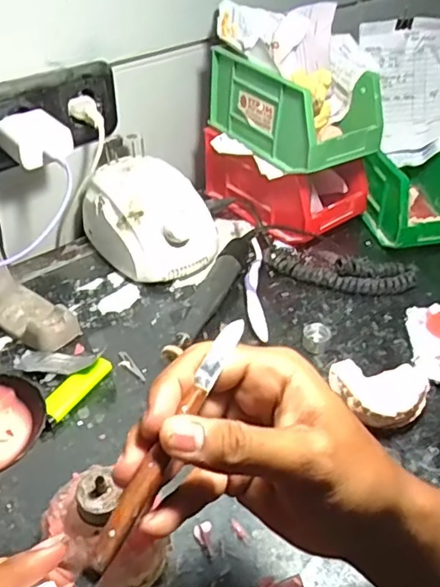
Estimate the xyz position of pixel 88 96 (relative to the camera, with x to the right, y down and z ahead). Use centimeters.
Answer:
(-13.7, -20.4, 59.6)

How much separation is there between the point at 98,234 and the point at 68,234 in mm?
65

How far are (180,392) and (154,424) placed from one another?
22 mm

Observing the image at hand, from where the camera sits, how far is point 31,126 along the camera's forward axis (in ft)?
1.743

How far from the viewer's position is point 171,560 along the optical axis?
365 millimetres

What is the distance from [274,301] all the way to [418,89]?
0.311 meters

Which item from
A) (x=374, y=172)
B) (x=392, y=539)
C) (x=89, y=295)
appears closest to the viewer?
(x=392, y=539)

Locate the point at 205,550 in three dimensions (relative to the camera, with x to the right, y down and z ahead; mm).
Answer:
(-9, 166, 369)

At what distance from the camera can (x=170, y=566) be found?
36.2 cm

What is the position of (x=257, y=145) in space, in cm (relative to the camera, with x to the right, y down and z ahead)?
(3.9, -15.5, 60.5)

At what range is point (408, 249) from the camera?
0.610 meters

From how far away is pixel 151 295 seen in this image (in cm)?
56.7

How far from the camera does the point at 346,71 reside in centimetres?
57.6

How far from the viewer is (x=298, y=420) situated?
0.872 ft

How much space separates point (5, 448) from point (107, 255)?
1.039 feet

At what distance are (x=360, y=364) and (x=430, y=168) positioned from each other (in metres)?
0.292

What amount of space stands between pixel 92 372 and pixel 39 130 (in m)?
0.231

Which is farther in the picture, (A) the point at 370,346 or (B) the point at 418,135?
(B) the point at 418,135

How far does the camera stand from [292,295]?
56.8 cm

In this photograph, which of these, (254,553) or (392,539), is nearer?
(392,539)

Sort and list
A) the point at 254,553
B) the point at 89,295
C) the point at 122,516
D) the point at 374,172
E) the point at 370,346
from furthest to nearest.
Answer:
the point at 374,172
the point at 89,295
the point at 370,346
the point at 254,553
the point at 122,516

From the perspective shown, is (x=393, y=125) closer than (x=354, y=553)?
No

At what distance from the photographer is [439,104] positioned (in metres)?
0.656
